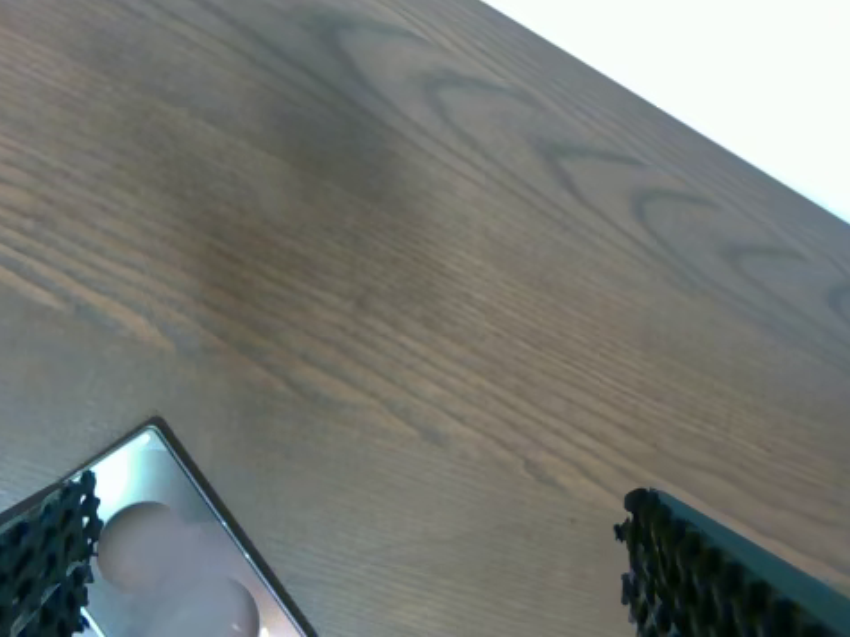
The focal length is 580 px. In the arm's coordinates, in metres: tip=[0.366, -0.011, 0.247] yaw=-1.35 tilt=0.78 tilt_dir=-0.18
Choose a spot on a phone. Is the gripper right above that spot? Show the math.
Phone: at (185, 582)
Where the gripper would land: (205, 478)
Gap right in the picture ≈ -0.008 m
Gap up in the picture ≈ -0.054 m
Picture right, in the arm's axes = (cos(yaw), sin(yaw)) = (cos(-1.35), sin(-1.35)) = (0.219, -0.976)
Picture up, in the arm's axes = (-sin(yaw), cos(yaw)) = (0.976, 0.219)
Move = gap right · picture right + gap up · picture up = -0.008 · (0.219, -0.976) + (-0.054) · (0.976, 0.219) = (-0.054, -0.004) m
Target = tip + move = (0.366, -0.011) + (-0.054, -0.004) = (0.312, -0.015) m
Distance to move = √((-0.054)² + (-0.004)²) = 0.054 m
Lined up (within 0.02 m)? 0.054 ≥ 0.02, so no
